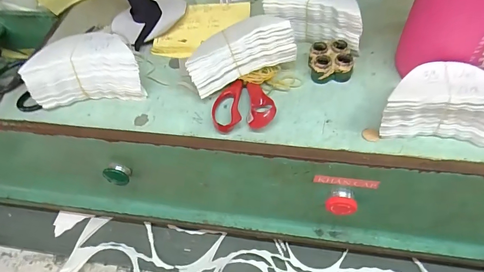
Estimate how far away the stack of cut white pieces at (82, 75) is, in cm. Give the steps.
Edge pixels: (19, 74), (137, 62)
Physical span ≈ 16.3 cm
Span in pixels = √((137 − 19)² + (74 − 62)²) = 119 px
Focal length ≈ 340 px
Depth = focal length × physical span / span in pixels = 340 × 16.3 / 119 = 46.6 cm
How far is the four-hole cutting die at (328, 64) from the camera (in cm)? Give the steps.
Edge pixels: (308, 62), (354, 62)
Physical span ≈ 6.5 cm
Span in pixels = 354 − 308 = 46 px
Depth = focal length × physical span / span in pixels = 340 × 6.5 / 46 = 48.0 cm
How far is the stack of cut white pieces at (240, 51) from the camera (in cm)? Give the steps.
Edge pixels: (188, 74), (293, 30)
Physical span ≈ 15.4 cm
Span in pixels = √((293 − 188)² + (74 − 30)²) = 114 px
Depth = focal length × physical span / span in pixels = 340 × 15.4 / 114 = 45.9 cm
